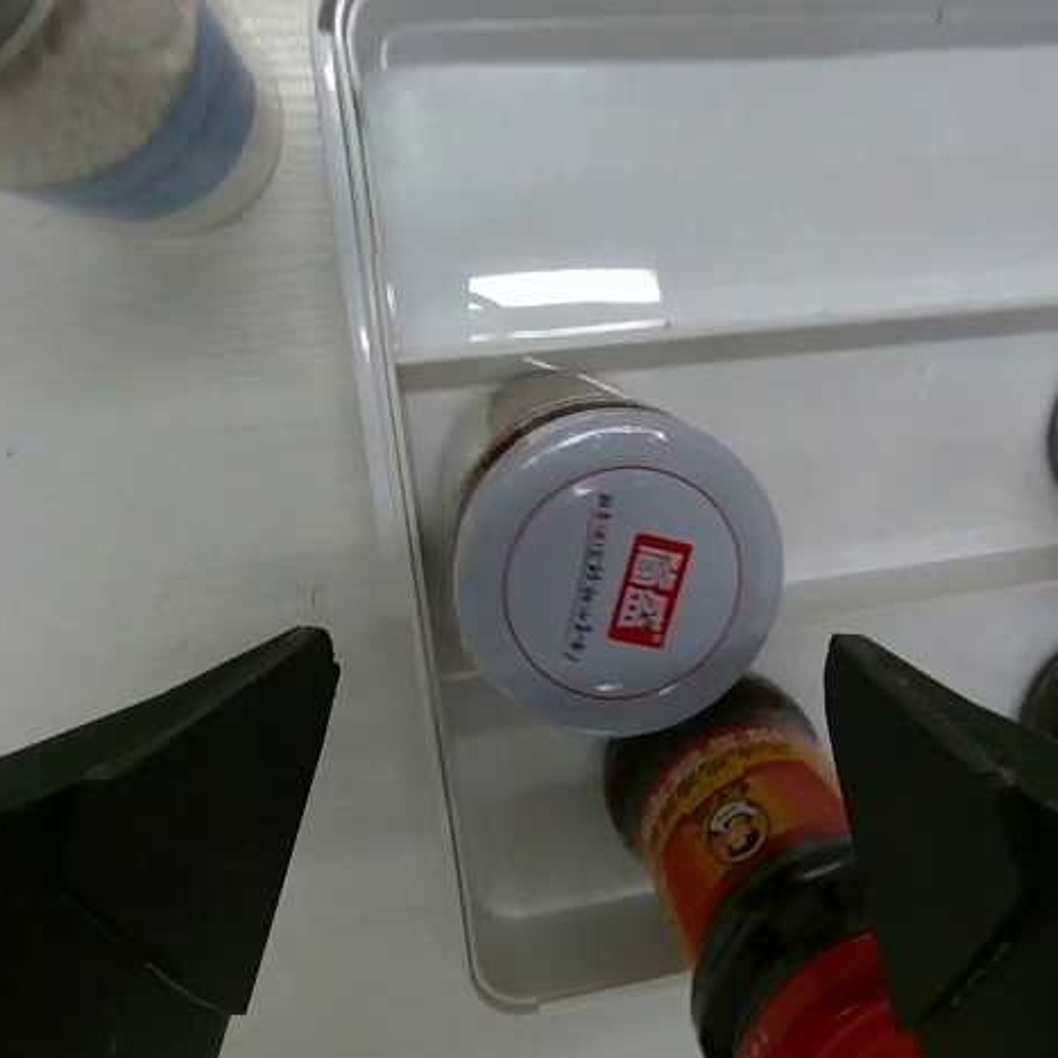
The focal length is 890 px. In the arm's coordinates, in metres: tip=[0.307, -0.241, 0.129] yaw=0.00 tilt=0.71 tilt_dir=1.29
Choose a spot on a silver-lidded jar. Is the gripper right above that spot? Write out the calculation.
Silver-lidded jar: at (615, 542)
Where the gripper would land: (561, 631)
Gap right in the image ≈ 0.010 m
Gap up in the image ≈ 0.016 m
Image right, in the arm's axes = (cos(yaw), sin(yaw)) = (cos(0.00), sin(0.00)) = (1.000, 0.000)
Image up, in the arm's axes = (-sin(yaw), cos(yaw)) = (0.000, 1.000)
Move = gap right × image right + gap up × image up = 0.010 × (1.000, 0.000) + 0.016 × (0.000, 1.000) = (0.010, 0.016) m
Target = tip + move = (0.307, -0.241) + (0.010, 0.016) = (0.317, -0.225) m
Length of the move = √(0.010² + 0.016²) = 0.019 m
Lined up (within 0.02 m)? 0.019 < 0.02, so yes
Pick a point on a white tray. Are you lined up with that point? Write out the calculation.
White tray: at (841, 232)
Where the gripper would land: (561, 631)
Gap right in the image ≈ 0.097 m
Gap up in the image ≈ 0.083 m
Image right, in the arm's axes = (cos(yaw), sin(yaw)) = (cos(0.00), sin(0.00)) = (1.000, 0.000)
Image up, in the arm's axes = (-sin(yaw), cos(yaw)) = (0.000, 1.000)
Move = gap right × image right + gap up × image up = 0.097 × (1.000, 0.000) + 0.083 × (0.000, 1.000) = (0.097, 0.083) m
Target = tip + move = (0.307, -0.241) + (0.097, 0.083) = (0.404, -0.158) m
Length of the move = √(0.097² + 0.083²) = 0.128 m
Lined up (within 0.02 m)? 0.128 ≥ 0.02, so no
